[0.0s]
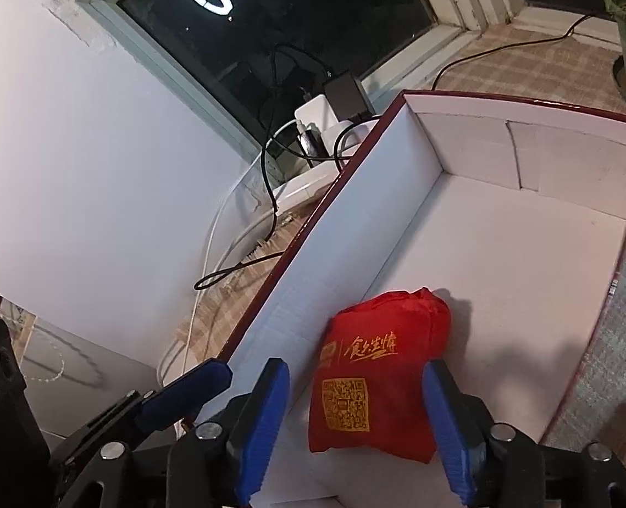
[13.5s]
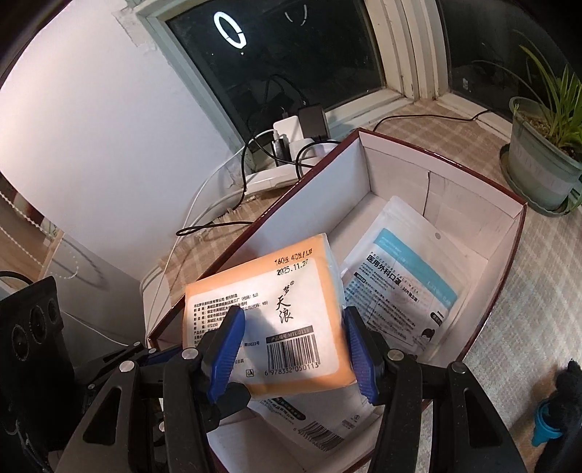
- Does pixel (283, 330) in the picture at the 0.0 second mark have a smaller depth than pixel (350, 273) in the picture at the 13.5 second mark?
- no
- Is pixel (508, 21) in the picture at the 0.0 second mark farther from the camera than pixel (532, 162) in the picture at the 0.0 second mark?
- yes
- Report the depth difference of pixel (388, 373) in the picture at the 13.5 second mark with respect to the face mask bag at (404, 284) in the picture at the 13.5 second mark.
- approximately -0.103 m
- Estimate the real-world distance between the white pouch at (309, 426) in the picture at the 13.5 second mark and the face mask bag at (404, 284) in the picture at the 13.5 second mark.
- approximately 0.148 m
